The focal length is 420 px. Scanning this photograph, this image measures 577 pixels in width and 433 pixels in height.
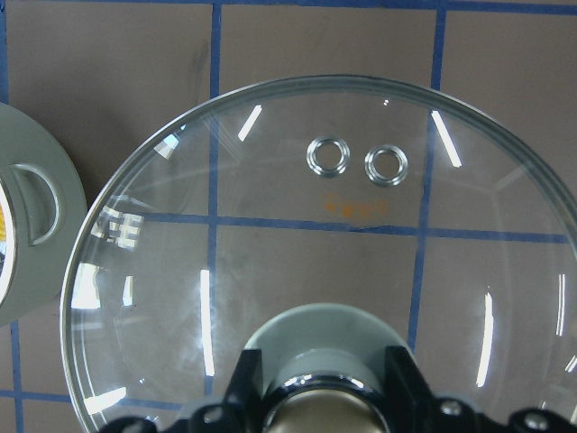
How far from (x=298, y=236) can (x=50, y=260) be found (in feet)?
0.811

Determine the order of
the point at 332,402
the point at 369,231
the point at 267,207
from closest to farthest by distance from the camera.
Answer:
the point at 332,402 < the point at 267,207 < the point at 369,231

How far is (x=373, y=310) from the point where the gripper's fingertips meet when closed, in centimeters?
32.6

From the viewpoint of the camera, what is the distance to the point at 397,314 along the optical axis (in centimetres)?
47.1

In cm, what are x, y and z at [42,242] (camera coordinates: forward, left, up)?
(36.9, 22.3, -2.5)

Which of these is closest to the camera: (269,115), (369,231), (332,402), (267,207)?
(332,402)

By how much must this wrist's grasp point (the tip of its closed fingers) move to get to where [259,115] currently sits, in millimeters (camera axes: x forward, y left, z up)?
(40, 27, 107)

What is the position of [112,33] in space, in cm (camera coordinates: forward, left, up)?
(45.4, 19.9, 19.7)

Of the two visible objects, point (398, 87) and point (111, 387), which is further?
point (111, 387)

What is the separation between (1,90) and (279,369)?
50.1cm

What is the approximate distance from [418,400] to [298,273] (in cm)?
33.6

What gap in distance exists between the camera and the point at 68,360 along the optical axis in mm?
197

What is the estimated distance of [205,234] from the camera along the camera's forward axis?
41.6 centimetres

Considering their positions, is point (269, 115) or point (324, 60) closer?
point (269, 115)

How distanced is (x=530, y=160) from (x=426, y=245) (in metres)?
0.296

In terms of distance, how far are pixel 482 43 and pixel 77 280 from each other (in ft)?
1.429

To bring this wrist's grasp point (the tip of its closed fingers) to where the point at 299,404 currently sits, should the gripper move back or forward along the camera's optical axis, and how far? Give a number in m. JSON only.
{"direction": "back", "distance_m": 0.035}

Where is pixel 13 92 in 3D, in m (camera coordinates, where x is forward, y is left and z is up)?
(0.470, 0.319, 0.138)

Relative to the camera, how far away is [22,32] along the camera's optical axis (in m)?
0.459

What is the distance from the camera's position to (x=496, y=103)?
17.40 inches

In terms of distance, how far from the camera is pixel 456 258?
1.453 ft

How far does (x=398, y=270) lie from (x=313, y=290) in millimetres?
98

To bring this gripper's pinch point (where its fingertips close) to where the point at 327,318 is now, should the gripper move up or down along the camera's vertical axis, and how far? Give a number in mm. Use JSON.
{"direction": "up", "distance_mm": 22}

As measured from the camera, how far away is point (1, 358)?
521 mm

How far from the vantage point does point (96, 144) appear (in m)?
0.473

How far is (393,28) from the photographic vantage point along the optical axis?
43.7cm

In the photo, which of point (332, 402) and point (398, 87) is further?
point (398, 87)
